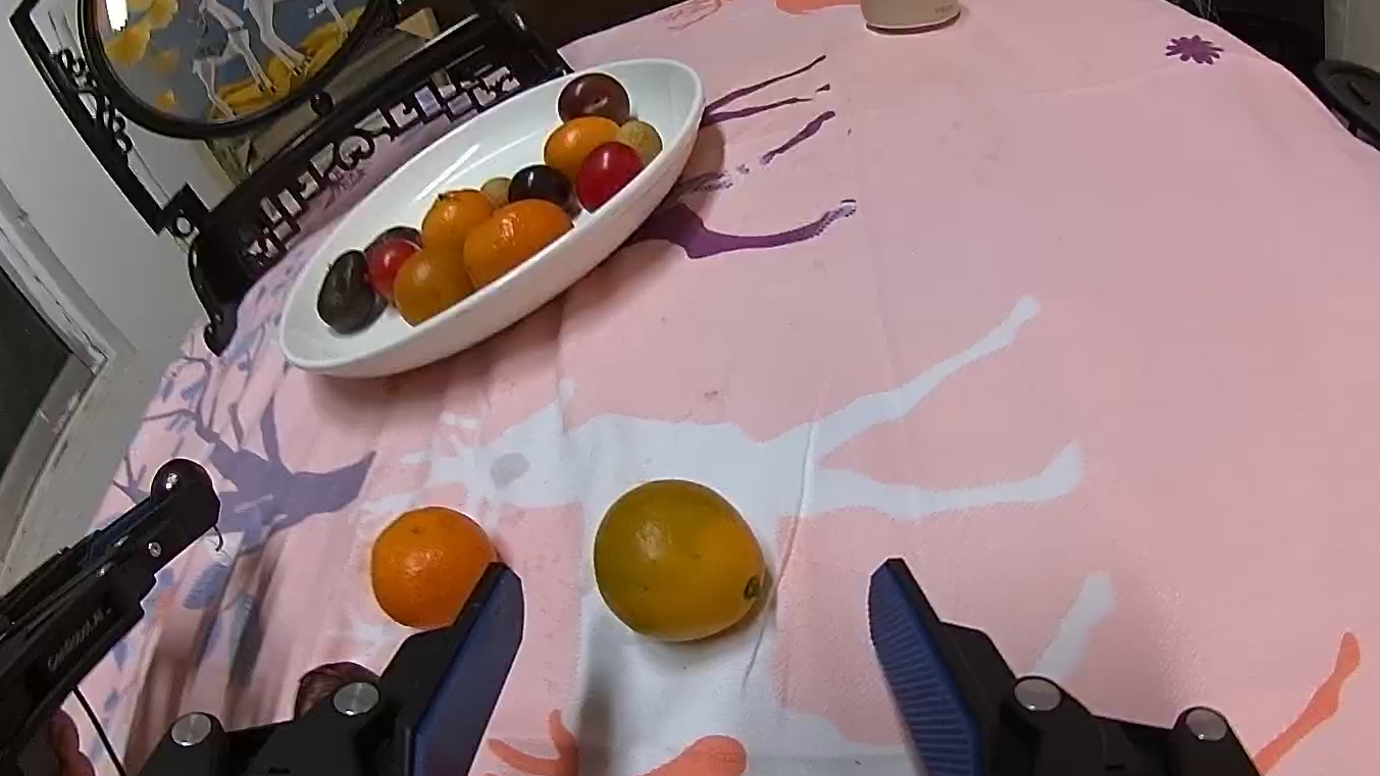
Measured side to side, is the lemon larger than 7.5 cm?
No
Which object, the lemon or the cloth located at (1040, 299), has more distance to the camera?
The cloth
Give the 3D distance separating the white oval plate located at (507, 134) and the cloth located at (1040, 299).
Approx. 34.8 cm
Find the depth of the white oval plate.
Approx. 37.6 cm
